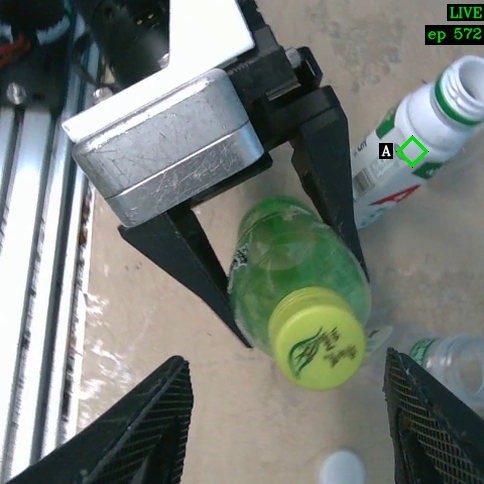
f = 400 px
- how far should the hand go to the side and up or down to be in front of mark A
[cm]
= 8.5 right and 0.2 up
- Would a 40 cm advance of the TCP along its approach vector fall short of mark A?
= No.
